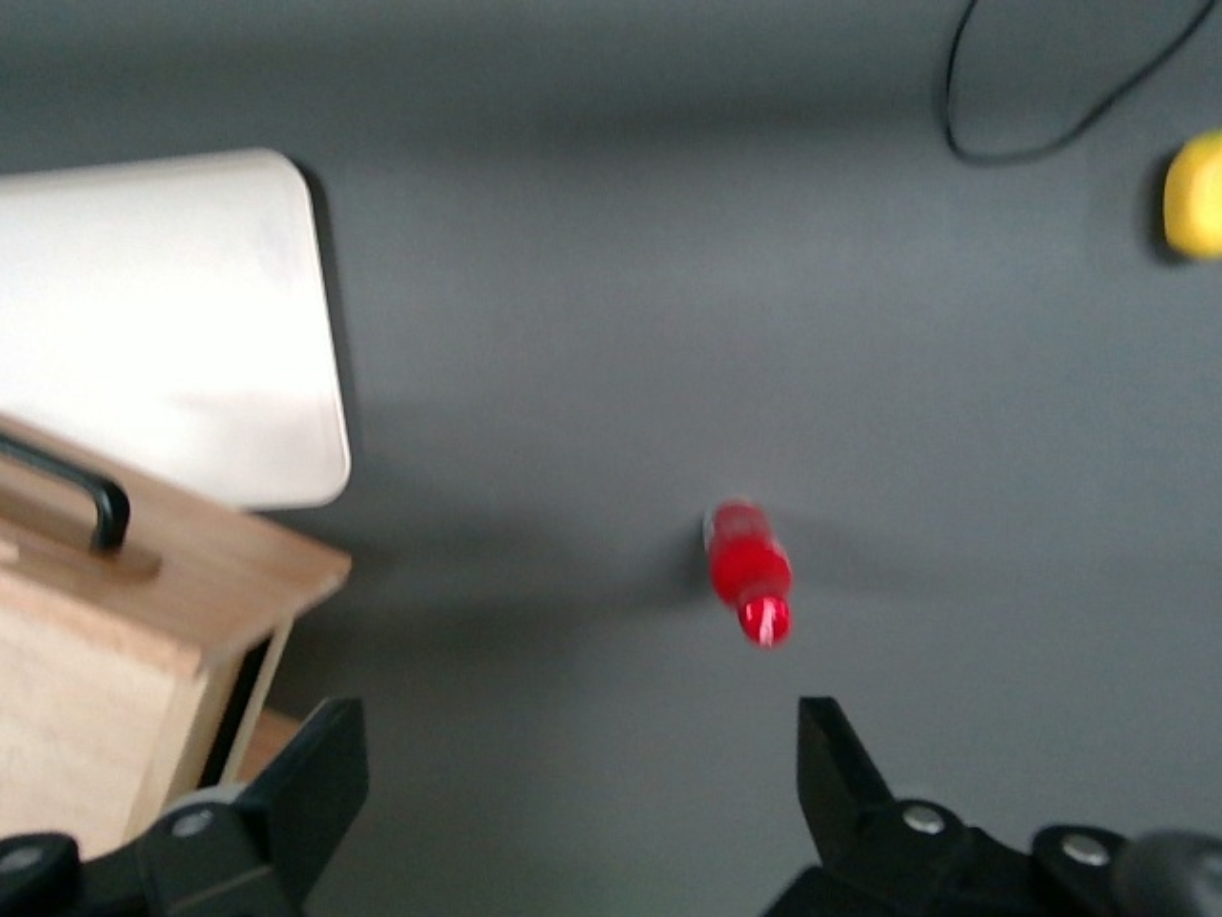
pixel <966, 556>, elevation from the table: 0.00 m
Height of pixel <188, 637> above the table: 0.30 m
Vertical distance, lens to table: 0.58 m
